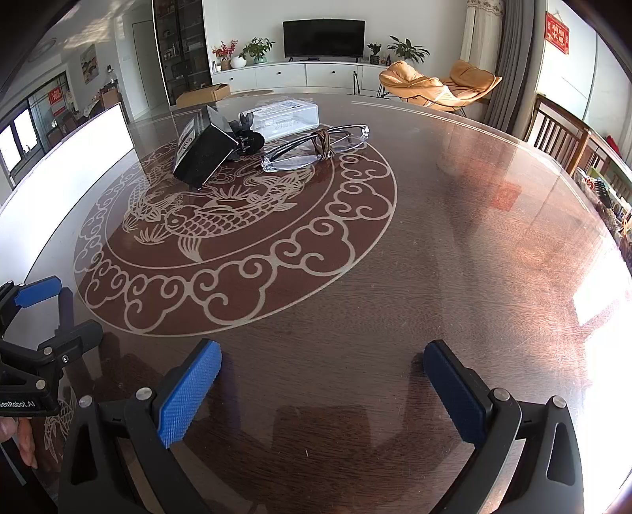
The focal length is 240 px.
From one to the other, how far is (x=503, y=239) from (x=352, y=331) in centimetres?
15.9

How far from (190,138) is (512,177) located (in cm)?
39.0

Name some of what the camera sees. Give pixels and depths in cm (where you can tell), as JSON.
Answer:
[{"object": "clear plastic container", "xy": [284, 117]}, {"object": "dark wedge", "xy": [204, 156], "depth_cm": 17.7}, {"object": "glasses", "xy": [316, 148]}]

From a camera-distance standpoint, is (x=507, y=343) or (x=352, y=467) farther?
(x=507, y=343)

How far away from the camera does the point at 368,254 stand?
6.00 inches

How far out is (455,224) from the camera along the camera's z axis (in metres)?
0.17

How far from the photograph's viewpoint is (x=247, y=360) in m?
0.11

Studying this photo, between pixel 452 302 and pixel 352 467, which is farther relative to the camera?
pixel 452 302

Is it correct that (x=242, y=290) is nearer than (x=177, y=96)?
Yes

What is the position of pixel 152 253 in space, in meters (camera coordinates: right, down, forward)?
(-0.130, -0.014, 0.156)

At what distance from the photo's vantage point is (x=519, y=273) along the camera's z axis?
143 millimetres

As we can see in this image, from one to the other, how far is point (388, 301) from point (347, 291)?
0.080 ft

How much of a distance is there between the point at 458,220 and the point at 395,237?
6.6cm

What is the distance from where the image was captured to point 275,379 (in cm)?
10.8

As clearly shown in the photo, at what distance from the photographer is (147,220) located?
18.0 cm

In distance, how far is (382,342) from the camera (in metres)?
0.12

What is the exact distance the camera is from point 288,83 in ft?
7.04

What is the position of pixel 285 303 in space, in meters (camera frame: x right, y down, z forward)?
(-0.019, 0.018, 0.132)
